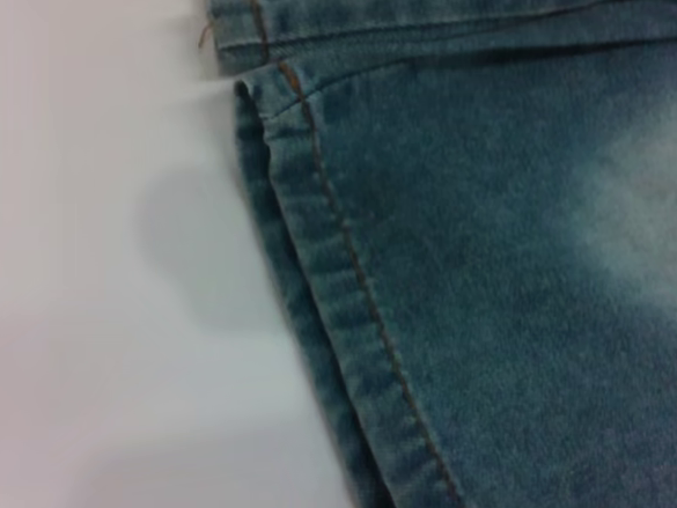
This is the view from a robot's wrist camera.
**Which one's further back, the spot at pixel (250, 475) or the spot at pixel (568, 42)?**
The spot at pixel (568, 42).

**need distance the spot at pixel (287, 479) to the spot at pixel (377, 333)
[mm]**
46 millimeters.

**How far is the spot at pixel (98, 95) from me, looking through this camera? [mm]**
215 millimeters.

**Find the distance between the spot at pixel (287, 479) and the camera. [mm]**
185 millimeters.

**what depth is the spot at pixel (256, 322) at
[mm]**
197 millimeters.

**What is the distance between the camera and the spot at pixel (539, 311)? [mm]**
203 millimeters.

